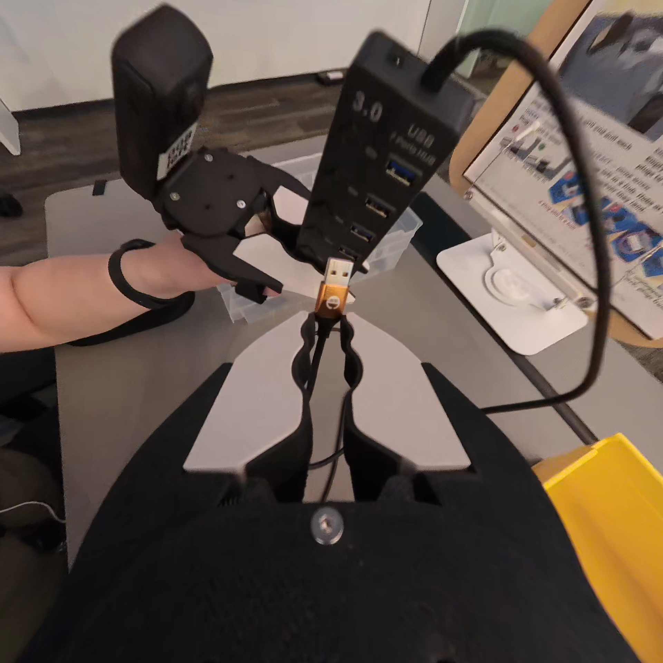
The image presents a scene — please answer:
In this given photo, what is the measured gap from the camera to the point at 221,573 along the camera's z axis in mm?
44

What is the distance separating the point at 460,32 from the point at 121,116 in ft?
12.503

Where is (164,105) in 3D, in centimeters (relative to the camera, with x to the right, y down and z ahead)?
(-7.5, -10.1, 12.5)

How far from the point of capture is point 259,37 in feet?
6.915

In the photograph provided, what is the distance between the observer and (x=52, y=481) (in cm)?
38.7

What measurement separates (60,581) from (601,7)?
83.6 cm

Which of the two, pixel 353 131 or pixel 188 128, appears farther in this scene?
pixel 188 128

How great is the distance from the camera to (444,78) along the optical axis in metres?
0.091

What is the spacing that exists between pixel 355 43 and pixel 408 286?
3119 mm

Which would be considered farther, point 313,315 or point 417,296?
point 417,296

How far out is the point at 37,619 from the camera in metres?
0.305

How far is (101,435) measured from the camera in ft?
1.092

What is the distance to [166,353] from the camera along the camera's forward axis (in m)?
0.387

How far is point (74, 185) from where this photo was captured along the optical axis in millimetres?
1614

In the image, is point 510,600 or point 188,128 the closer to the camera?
point 510,600

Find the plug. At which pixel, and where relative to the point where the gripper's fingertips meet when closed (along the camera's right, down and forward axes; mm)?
(332,290), offset (2, -13, -10)

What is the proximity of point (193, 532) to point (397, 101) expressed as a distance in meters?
0.131

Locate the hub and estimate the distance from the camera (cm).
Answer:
[380, 157], 11.3 cm

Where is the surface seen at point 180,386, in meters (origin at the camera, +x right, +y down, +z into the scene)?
(-0.199, 0.073, 0.366)
